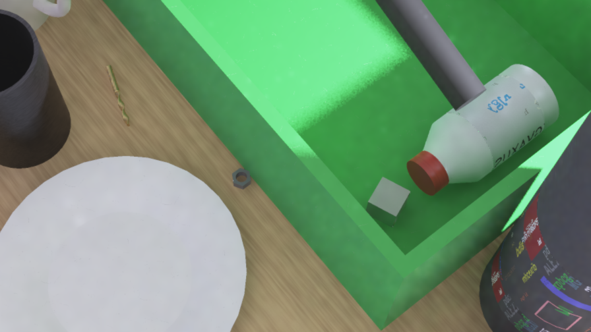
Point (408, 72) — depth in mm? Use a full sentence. In this image, the depth of point (408, 72) is roughly 715 millimetres.
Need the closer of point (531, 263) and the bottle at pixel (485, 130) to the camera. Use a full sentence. Comparing how far point (531, 263) and the bottle at pixel (485, 130) are from the camera, the nearer is point (531, 263).
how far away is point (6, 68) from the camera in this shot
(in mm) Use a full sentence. The range from the camera to point (6, 68) is 673 millimetres.
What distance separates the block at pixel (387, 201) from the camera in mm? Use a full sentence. The distance between the lens and the block at pixel (387, 201) is 645 millimetres.
